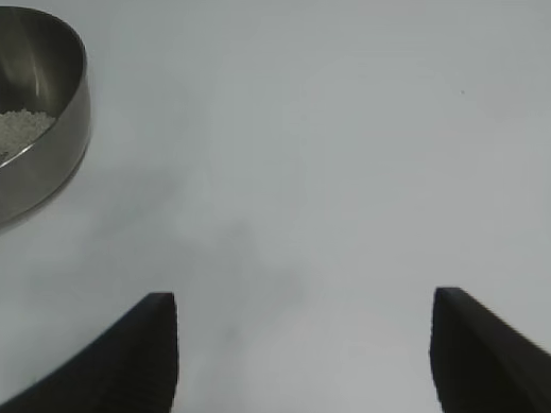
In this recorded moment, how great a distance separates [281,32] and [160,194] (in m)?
0.247

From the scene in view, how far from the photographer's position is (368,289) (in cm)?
37.6

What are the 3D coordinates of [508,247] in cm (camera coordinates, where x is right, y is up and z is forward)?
(16.9, -3.0, 39.4)

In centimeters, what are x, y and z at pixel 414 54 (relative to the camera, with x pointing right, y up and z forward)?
(14.1, 15.4, 54.6)

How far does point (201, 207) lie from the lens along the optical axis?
1.402ft

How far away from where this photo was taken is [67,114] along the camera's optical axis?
1.262ft

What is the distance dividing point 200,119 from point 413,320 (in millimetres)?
259

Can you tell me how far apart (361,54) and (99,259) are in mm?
325

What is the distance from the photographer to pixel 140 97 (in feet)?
1.690

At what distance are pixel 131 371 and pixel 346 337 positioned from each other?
276 mm

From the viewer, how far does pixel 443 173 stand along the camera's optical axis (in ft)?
1.451

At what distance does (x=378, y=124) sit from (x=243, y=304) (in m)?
0.210

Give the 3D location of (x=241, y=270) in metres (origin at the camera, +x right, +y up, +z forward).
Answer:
(-0.024, -0.045, 0.389)

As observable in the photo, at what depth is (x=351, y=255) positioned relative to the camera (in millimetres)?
395

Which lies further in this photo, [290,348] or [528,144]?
[528,144]

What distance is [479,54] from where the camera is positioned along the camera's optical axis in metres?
0.540

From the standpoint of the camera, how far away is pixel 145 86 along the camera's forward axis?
525mm

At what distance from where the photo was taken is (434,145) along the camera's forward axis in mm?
463

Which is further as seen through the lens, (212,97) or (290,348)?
(212,97)

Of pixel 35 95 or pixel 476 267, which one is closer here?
pixel 476 267

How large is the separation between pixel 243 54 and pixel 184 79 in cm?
6.9
